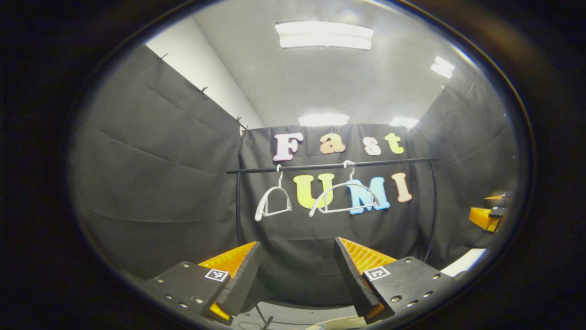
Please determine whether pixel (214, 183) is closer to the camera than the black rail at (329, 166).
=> No.
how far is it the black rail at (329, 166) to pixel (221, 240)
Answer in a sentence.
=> From the black rail at (329, 166) to pixel (221, 240) it is 103 cm.
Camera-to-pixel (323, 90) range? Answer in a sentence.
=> Looking through the camera, pixel (323, 90) is about 215 cm away.
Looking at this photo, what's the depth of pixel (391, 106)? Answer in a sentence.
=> The photo places pixel (391, 106) at a depth of 222 cm.
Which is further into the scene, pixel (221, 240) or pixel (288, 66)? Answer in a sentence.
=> In terms of distance to the camera, between pixel (221, 240) and pixel (288, 66) the larger belongs to pixel (288, 66).
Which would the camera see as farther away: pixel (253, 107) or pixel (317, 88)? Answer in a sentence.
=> Measured from the camera, the farther of pixel (253, 107) and pixel (317, 88) is pixel (253, 107).
